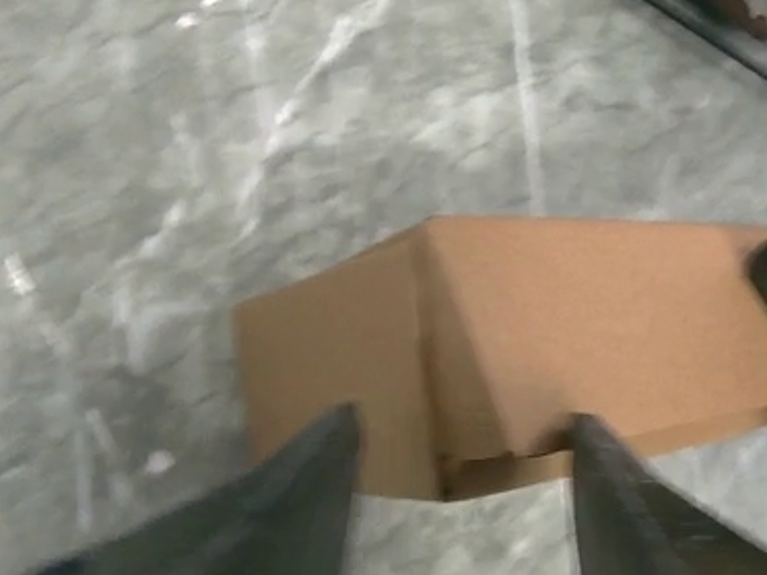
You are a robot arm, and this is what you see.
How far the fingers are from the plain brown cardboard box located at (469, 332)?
The plain brown cardboard box located at (469, 332) is 1.8 centimetres away.
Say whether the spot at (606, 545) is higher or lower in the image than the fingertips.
The spot at (606, 545) is lower in the image.
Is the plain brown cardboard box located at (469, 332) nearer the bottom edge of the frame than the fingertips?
No.
